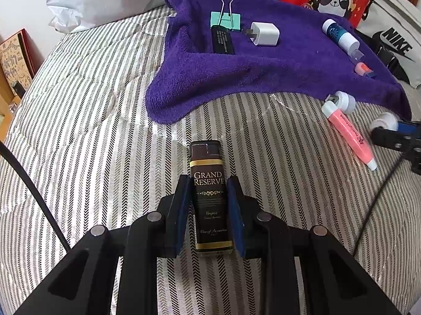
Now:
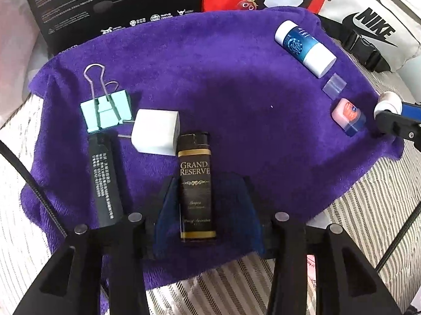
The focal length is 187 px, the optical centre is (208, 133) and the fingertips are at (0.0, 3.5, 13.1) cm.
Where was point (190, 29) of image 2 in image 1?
[273, 7]
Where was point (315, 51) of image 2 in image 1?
[345, 35]
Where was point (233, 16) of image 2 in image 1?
[299, 8]
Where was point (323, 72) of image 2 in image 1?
[350, 49]
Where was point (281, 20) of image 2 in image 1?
[327, 18]
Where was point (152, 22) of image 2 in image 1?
out of view
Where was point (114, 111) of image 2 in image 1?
[231, 22]
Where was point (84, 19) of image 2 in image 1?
out of view
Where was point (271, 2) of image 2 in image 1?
[322, 9]
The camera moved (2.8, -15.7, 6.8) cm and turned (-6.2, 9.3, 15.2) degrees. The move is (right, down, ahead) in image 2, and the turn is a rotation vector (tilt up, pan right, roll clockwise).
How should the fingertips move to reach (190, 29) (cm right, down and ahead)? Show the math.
Same point in image 1: (273, 7)
Lens distortion: too large to triangulate
Depth by eye ≈ 17.8 cm
Right of the camera ≈ -1.9 cm
Down from the camera ≈ -11.2 cm
Offset = (right, down, depth) - fingertips = (-1.9, -11.2, 17.8) - (0.0, 3.5, 13.1) = (-1.9, -14.7, 4.7) cm
Between the fingers? no
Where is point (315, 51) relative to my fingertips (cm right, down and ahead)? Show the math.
Same point in image 1: (345, 35)
Lens distortion: too large to triangulate
Depth by eye ≈ 16.8 cm
Right of the camera ≈ 11.9 cm
Down from the camera ≈ -9.2 cm
Offset = (right, down, depth) - fingertips = (11.9, -9.2, 16.8) - (0.0, 3.5, 13.1) = (11.9, -12.7, 3.7) cm
Between the fingers? no
